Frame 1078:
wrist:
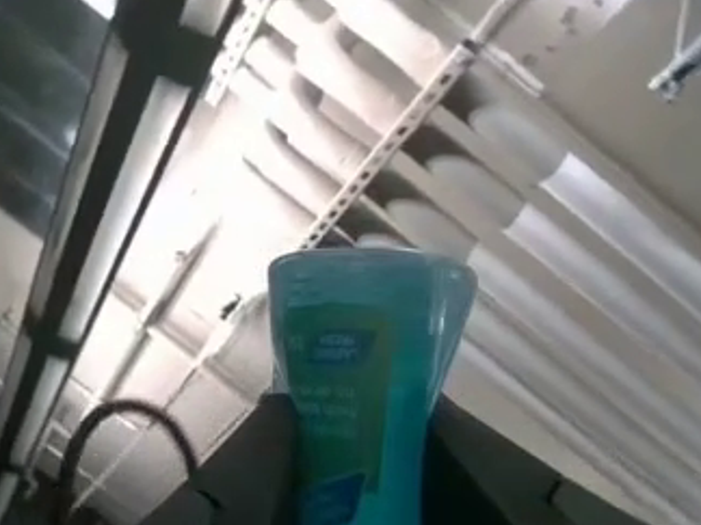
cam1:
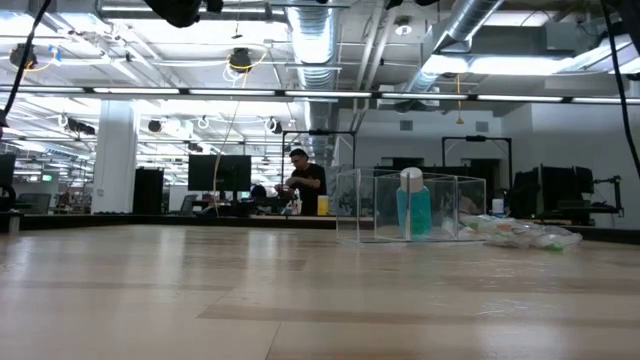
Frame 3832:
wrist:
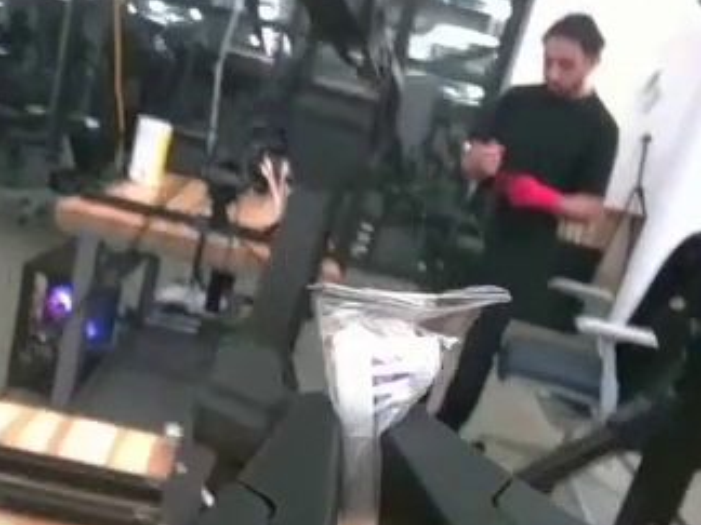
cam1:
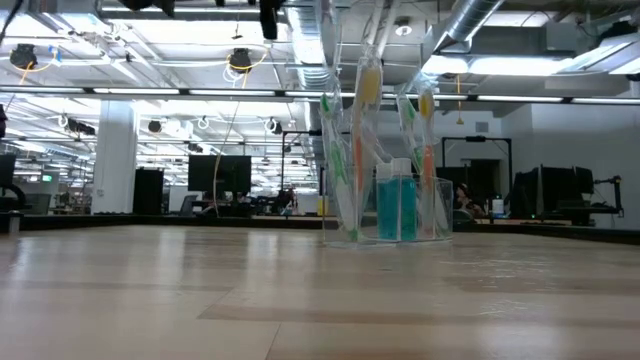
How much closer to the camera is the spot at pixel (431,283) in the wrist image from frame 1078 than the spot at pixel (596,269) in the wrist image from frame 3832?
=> 5.14 meters
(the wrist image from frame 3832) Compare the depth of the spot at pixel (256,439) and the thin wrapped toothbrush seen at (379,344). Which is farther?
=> the spot at pixel (256,439)
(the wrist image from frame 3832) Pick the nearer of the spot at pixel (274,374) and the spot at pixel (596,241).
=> the spot at pixel (274,374)
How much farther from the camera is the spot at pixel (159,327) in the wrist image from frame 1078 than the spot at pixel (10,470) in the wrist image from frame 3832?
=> 2.60 meters
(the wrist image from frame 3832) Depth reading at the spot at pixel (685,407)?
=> 0.60 meters
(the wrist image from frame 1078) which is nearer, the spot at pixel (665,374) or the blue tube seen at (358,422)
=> the blue tube seen at (358,422)
